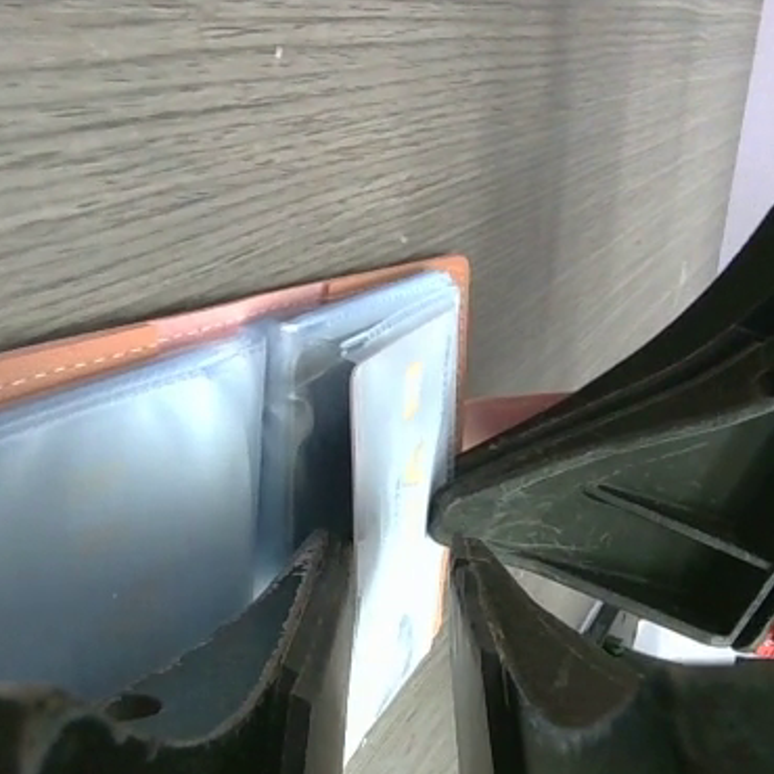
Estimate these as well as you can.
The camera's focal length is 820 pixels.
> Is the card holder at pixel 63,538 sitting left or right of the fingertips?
left
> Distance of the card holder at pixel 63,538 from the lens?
roughly 10.5 cm
